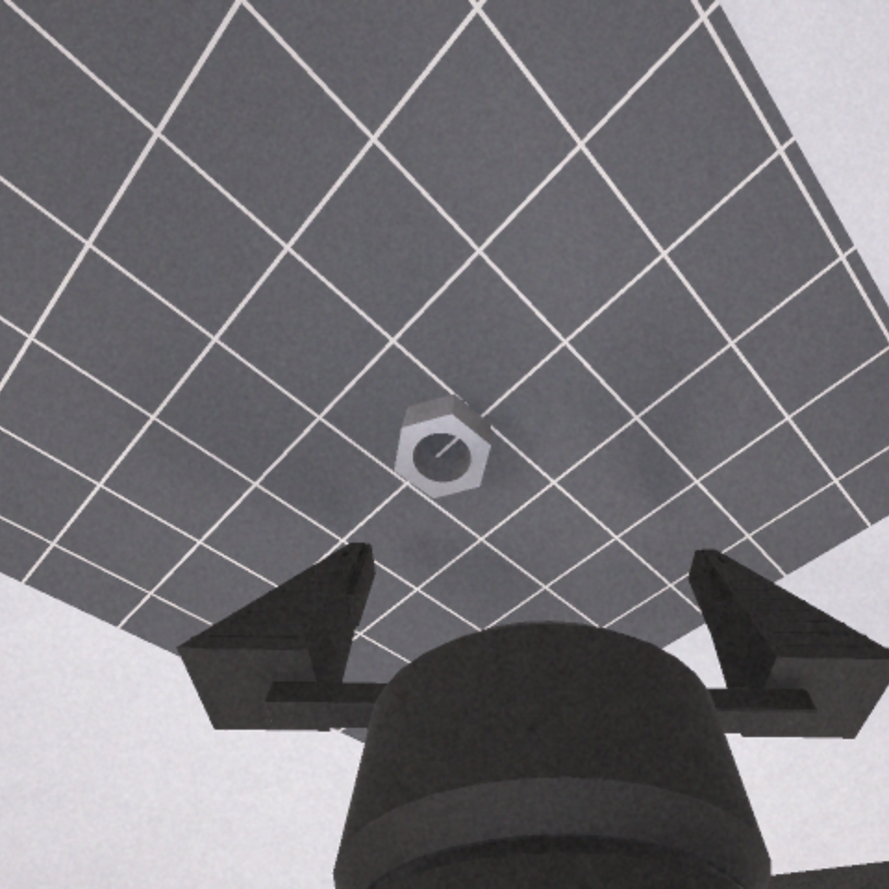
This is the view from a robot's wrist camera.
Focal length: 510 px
how far to strafe and how far to raise or lower to aim at the spot at pixel (849, 576)

Right 127 mm, down 29 mm.

Distance between end-effector fingertips and the nut @ (436, 467)?

Around 45 mm.

Which way, and how far, should the hand shift sideways to be centered on the spot at pixel (621, 500)?

Right 31 mm.

